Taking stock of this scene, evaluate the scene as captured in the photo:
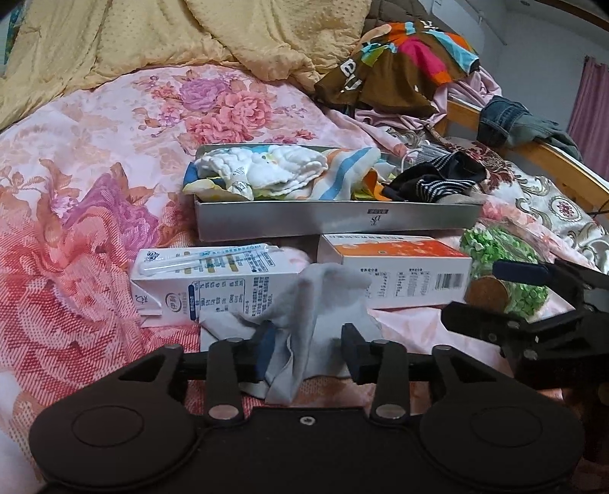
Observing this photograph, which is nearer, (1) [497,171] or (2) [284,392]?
(2) [284,392]

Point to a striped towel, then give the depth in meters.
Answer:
(342,171), 0.273 meters

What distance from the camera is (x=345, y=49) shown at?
66.7cm

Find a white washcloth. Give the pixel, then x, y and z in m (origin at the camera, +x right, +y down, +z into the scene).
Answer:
[266, 167], at (-0.041, -0.092, 0.264)

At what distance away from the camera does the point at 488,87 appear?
0.685 m

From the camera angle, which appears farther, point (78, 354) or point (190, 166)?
point (190, 166)

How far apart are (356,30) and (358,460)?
0.978 m

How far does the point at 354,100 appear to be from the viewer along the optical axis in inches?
25.96

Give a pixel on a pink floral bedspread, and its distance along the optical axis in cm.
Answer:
(95,160), 26.7 cm

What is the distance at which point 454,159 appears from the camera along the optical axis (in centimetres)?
30.8

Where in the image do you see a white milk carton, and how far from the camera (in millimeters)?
[213,281], 169 millimeters

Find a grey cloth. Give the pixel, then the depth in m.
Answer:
(319, 304), 0.157 m

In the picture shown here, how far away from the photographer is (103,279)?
124 millimetres

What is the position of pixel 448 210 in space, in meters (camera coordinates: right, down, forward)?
(0.164, -0.060, 0.299)

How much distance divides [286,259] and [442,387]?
147 millimetres

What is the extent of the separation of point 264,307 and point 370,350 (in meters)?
0.099

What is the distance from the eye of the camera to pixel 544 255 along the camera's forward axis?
26.8 cm

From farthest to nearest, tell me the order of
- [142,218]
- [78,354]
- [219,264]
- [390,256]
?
[142,218] > [390,256] > [219,264] > [78,354]

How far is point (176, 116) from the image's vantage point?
0.479m

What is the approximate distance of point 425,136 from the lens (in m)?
0.624

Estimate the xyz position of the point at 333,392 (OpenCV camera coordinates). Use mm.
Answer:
(13, 70, 141)

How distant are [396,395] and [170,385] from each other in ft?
0.208
